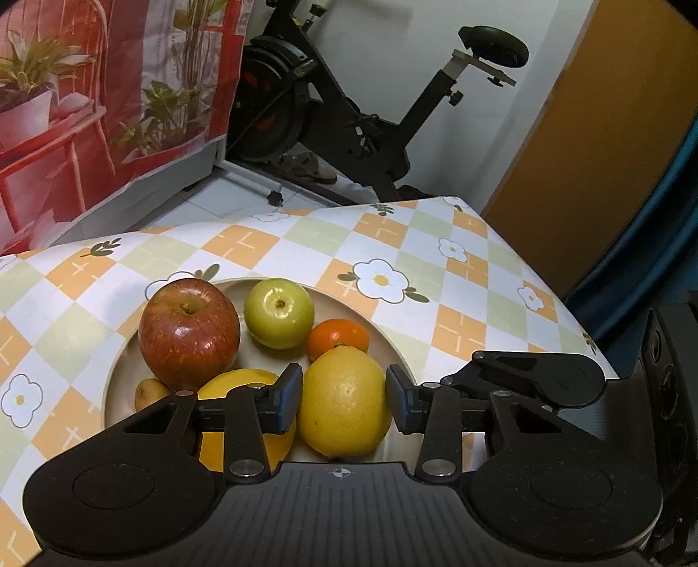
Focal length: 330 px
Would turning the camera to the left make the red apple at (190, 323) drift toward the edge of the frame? no
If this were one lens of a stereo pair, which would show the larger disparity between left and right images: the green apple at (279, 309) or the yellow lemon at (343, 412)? the yellow lemon
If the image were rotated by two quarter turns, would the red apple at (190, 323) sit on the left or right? right
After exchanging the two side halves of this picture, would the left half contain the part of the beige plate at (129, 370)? no
